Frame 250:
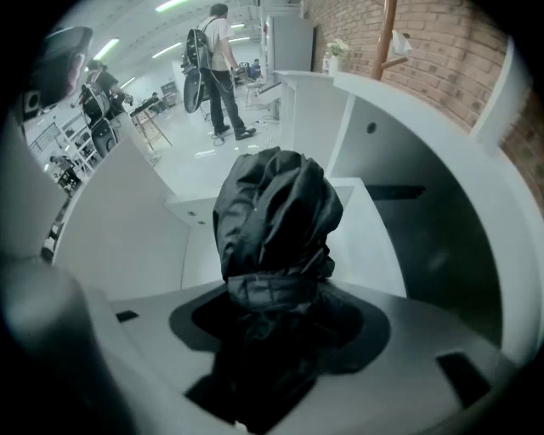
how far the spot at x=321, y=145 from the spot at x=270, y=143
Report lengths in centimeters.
84.5 cm

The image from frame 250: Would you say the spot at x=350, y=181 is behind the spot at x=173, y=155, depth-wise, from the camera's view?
No

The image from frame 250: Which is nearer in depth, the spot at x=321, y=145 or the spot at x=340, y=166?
The spot at x=340, y=166

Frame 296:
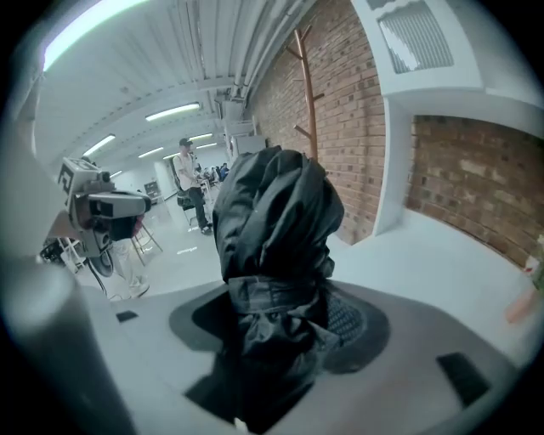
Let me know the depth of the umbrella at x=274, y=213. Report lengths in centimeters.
7.6 cm

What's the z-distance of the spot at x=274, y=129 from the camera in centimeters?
171.7 cm

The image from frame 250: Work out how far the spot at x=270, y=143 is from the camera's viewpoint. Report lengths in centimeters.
137.4 cm

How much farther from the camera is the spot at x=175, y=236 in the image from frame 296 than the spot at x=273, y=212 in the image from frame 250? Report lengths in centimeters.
211.1 cm

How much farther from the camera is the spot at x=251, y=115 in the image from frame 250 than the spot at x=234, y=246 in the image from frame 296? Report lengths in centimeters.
178.6 cm

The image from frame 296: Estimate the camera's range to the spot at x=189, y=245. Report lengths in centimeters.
187.9 cm

